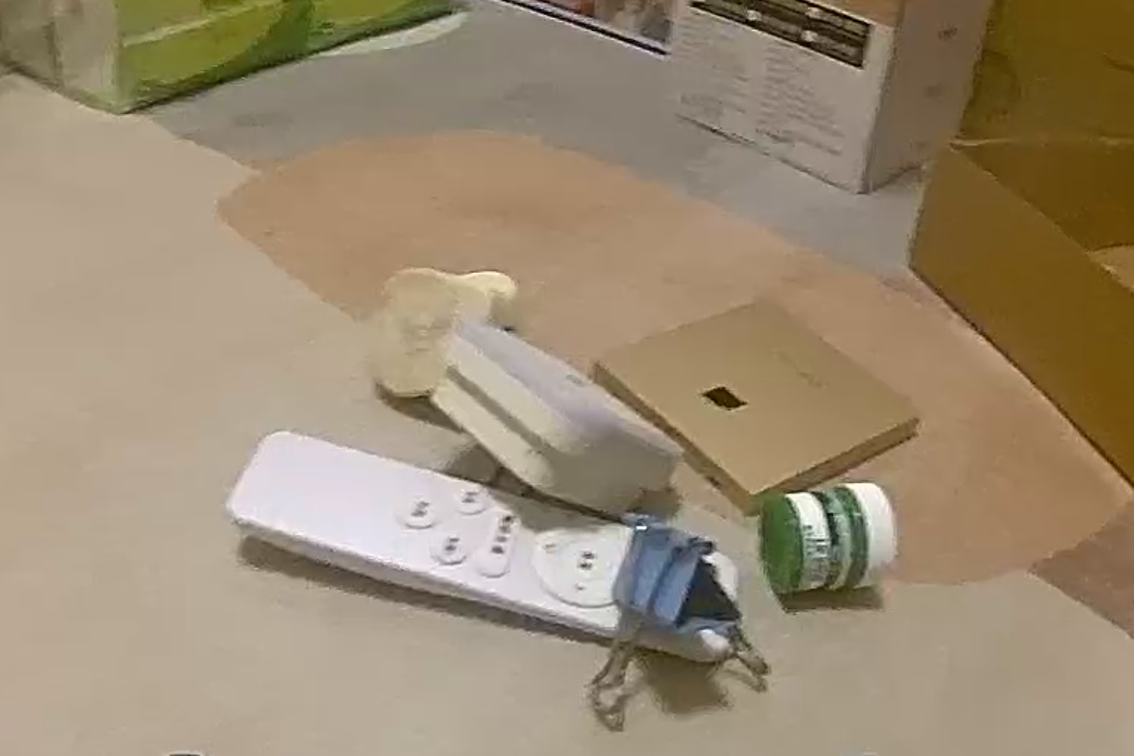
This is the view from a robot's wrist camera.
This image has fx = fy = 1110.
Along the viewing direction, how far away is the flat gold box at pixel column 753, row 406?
~378 mm
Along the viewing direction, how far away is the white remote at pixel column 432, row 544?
~307 mm
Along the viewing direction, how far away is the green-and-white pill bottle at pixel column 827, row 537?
~307 mm
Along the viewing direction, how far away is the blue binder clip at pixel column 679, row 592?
~273 mm
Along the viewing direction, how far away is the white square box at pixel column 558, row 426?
~299 mm
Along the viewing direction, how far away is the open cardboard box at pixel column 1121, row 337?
~367 mm
